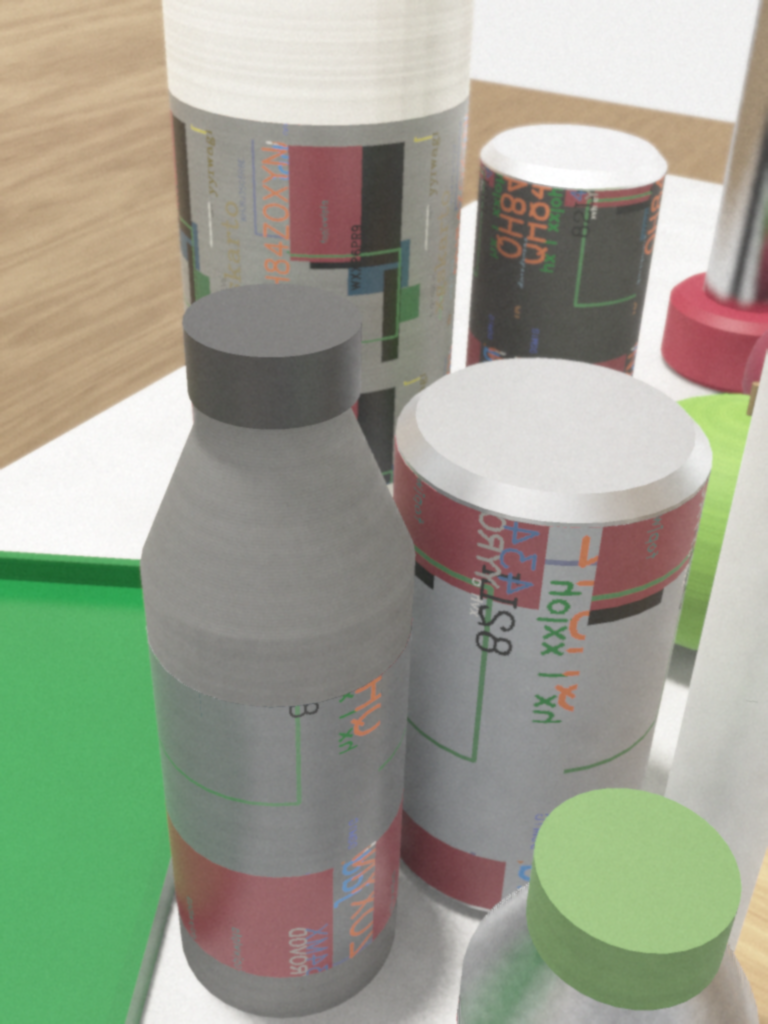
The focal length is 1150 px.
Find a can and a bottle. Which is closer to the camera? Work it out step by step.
Can: pixel (563, 245), depth: about 39.6 cm
Bottle: pixel (280, 657), depth: about 20.1 cm
Comparison: 20.1 < 39.6
Answer: bottle
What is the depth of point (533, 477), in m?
0.22
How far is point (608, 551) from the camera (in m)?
0.22
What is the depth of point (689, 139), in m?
4.29
